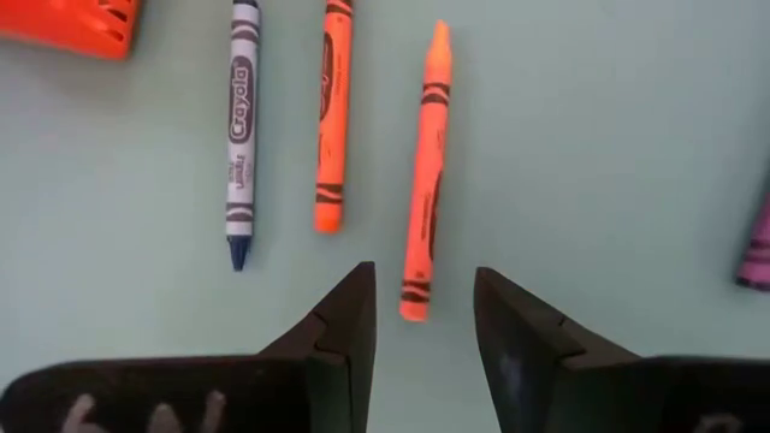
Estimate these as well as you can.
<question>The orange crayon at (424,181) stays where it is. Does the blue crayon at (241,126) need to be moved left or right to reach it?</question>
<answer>Right.</answer>
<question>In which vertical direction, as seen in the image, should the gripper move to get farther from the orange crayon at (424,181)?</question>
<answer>Down.</answer>
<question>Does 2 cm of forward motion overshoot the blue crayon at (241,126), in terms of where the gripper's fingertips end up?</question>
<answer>No.</answer>
